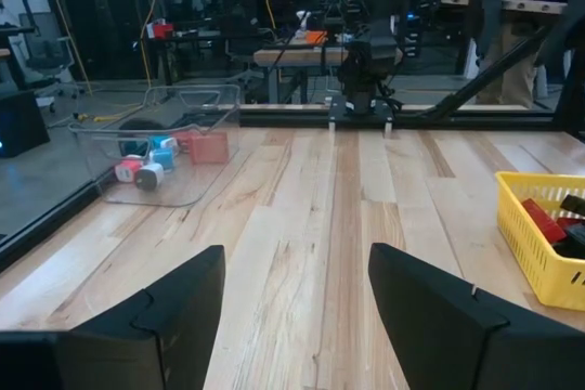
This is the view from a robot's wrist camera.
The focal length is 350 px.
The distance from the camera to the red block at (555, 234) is 30.9 centimetres.
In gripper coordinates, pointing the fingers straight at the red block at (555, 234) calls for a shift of 24.3 centimetres right and 8.0 centimetres down.
